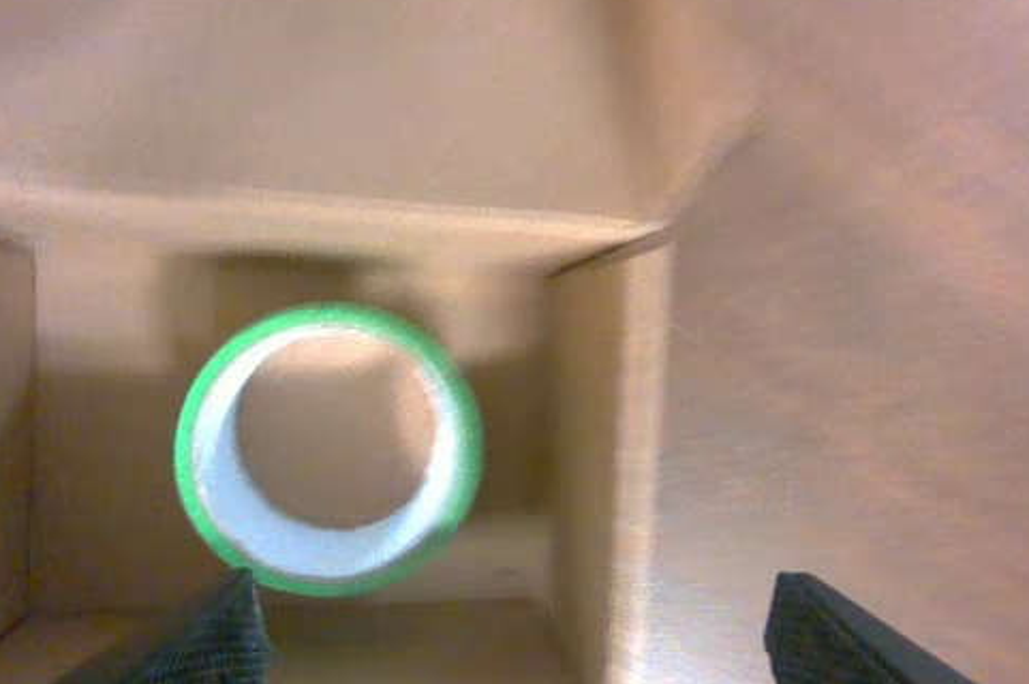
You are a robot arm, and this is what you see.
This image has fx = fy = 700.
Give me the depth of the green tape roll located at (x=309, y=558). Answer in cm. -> Around 23.4 cm.
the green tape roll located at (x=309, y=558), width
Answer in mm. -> Around 96 mm.
